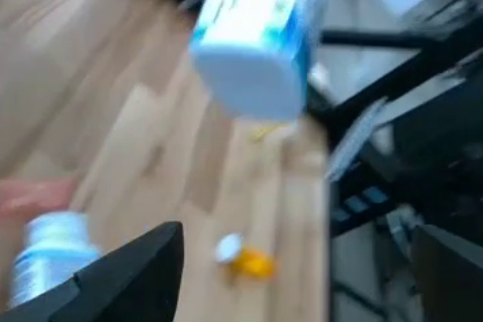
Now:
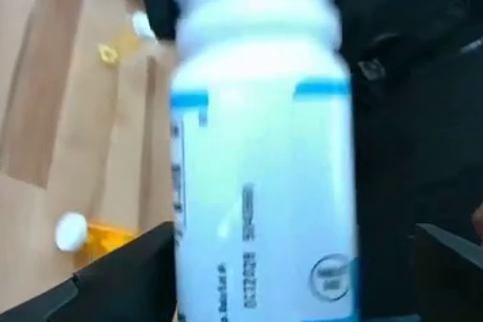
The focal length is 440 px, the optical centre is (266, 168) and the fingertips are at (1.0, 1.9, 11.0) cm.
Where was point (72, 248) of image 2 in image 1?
[226, 261]
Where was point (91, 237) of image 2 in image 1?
[241, 255]
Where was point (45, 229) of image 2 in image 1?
[209, 245]
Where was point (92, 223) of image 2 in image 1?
[244, 246]
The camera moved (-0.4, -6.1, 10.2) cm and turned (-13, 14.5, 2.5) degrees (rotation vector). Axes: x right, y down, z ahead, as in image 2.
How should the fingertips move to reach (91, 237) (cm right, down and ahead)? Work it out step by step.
In image 1: (241, 255)
Lens distortion: small
Corrected for the turn = (241, 255) rotated by (13, -14.5, -2.5) degrees = (128, 159)
Disparity in y = 159 - 237 = -78 px
Pixels from centre = 159 - 168 = -9 px
Depth = (focal length * move down - pixels from centre * move ahead) / disparity = (440 * (-6.1) - (-9) * 10.2) / (-78) = (-2684 - (-91.8)) / (-78) = -2592.2 / (-78) = 33.2 cm
Right of the camera = (x - centre x) * depth / focal length = (91 - 266) * 33.2 / 440 = -13.2 cm
Down from the camera = (y - centre y) * depth / focal length = (237 - 168) * 33.2 / 440 = 5.2 cm
From the fingertips = (right, down, depth) - fingertips = (-13.2, 5.2, 33.2) - (1.0, 1.9, 11.0) = (-14.2, 3.3, 22.2) cm
Between the fingers? no
